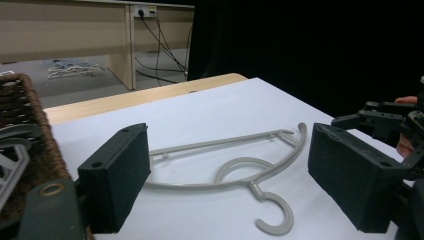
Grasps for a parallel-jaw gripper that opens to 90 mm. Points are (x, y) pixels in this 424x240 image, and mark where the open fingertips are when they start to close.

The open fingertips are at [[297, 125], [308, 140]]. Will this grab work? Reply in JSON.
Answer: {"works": false, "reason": "slips"}

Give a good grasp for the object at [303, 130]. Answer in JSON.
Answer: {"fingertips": [[292, 129], [314, 133]]}

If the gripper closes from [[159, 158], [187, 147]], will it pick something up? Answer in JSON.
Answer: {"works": false, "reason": "too_narrow"}

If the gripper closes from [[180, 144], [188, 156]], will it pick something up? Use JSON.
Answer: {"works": true}

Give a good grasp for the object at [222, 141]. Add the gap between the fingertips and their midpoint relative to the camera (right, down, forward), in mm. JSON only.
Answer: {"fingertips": [[186, 140], [196, 158]], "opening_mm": 54, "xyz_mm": [-38, 52, 390]}

